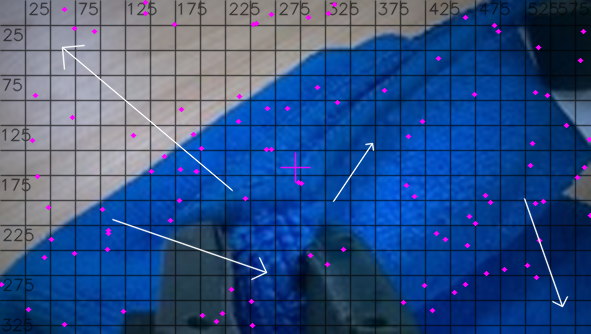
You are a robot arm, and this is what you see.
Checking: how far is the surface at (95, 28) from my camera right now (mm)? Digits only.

266

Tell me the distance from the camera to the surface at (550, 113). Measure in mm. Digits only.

156

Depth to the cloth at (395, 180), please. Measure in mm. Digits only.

116

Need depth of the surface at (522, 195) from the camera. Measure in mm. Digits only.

139

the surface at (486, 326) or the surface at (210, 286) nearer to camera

surface at (210, 286)

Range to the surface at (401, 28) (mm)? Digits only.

292

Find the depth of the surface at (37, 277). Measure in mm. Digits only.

148

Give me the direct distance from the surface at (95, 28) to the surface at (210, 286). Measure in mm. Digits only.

209

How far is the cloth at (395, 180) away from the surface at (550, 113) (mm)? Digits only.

57

